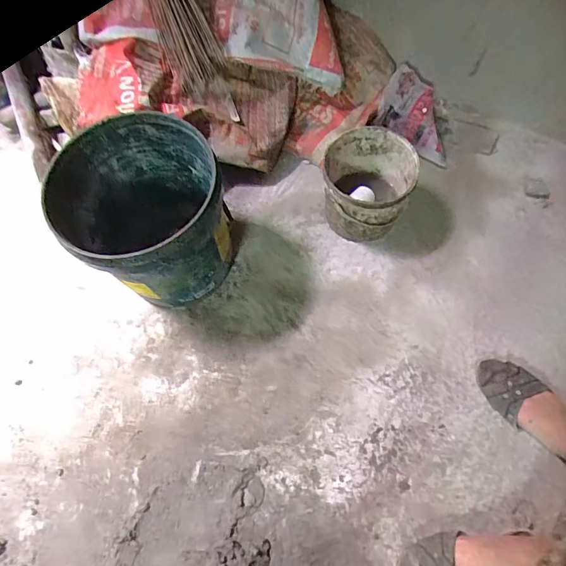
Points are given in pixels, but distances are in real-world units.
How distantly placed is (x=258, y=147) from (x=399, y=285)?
0.477 metres

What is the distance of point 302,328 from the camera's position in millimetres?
939

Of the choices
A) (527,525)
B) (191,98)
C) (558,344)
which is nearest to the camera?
(527,525)

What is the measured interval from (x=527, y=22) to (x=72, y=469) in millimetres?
1410

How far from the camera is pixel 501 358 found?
0.886m

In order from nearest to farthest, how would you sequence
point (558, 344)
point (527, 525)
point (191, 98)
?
point (527, 525) < point (558, 344) < point (191, 98)

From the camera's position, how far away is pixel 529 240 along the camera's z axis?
0.980 m

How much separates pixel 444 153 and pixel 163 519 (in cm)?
104.6

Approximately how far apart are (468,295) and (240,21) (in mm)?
820

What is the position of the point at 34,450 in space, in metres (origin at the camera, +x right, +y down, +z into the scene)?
(-0.527, 0.354, 0.879)

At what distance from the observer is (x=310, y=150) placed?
1.101 meters

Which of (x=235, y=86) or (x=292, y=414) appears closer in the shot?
(x=292, y=414)

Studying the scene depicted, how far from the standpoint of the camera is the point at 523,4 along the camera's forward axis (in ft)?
2.996

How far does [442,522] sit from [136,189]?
943 millimetres

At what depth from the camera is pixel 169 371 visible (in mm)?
924

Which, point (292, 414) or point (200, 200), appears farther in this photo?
point (200, 200)

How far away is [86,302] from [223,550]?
616 millimetres

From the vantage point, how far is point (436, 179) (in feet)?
3.364

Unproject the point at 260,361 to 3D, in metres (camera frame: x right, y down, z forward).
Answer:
(-0.050, 0.174, 0.917)

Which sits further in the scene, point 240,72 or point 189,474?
point 240,72

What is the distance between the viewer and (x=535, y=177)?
104.2 centimetres

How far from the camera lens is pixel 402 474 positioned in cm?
81.7

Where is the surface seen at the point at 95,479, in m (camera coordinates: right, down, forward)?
(-0.382, 0.402, 0.847)
